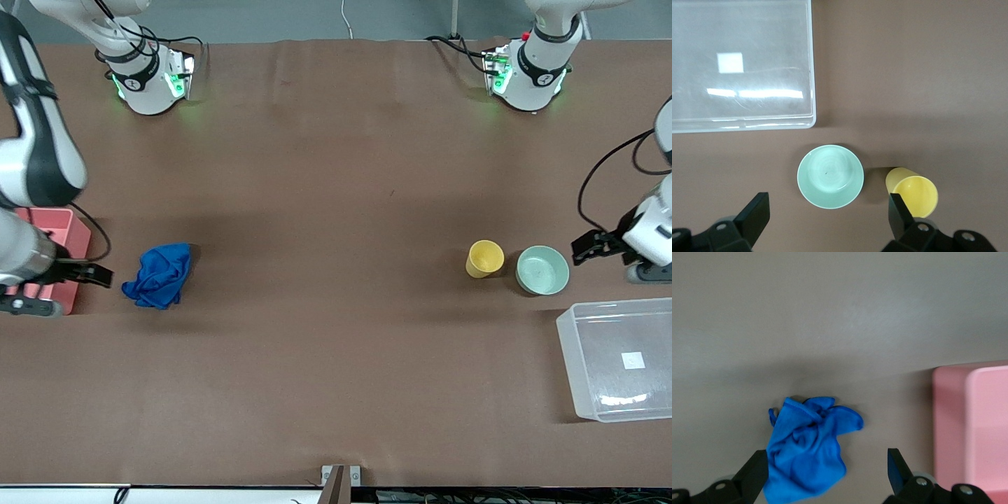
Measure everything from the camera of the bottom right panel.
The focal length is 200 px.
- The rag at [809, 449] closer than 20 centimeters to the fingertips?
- Yes
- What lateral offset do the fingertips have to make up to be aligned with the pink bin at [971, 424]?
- Just about 15.4 centimeters to the right.
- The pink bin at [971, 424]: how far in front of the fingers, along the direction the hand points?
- Approximately 5.5 centimeters.
